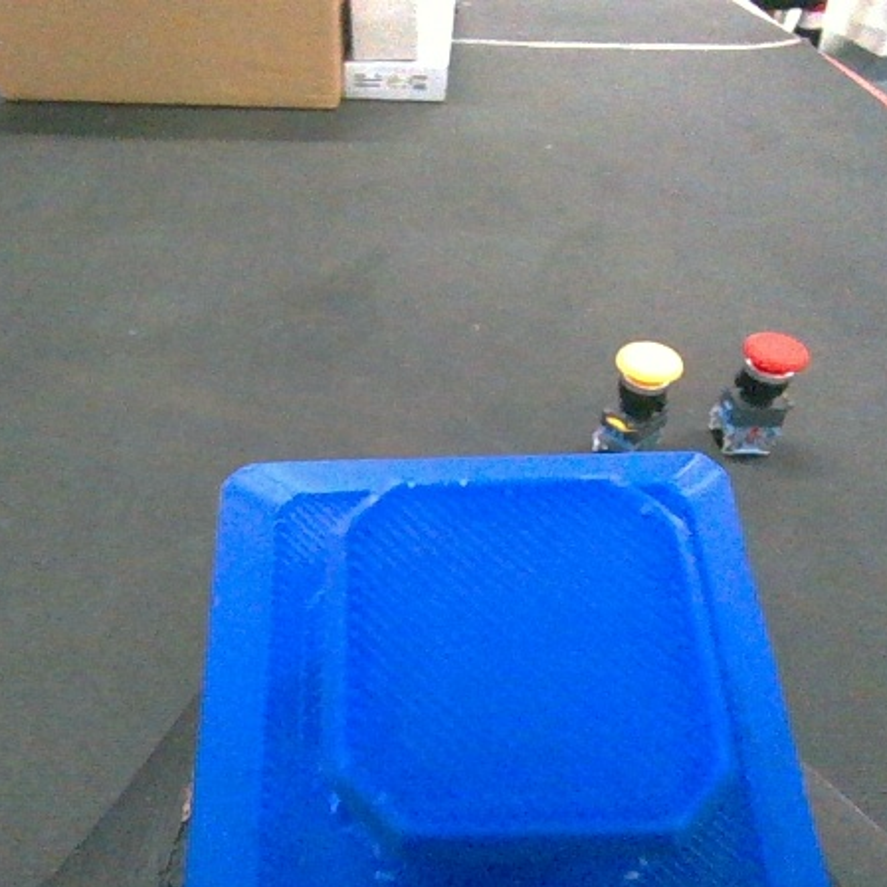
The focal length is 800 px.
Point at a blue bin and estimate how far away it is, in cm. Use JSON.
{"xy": [495, 723], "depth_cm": 6.2}
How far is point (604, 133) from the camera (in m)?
1.008
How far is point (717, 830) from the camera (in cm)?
6.1
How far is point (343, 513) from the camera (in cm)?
6.7
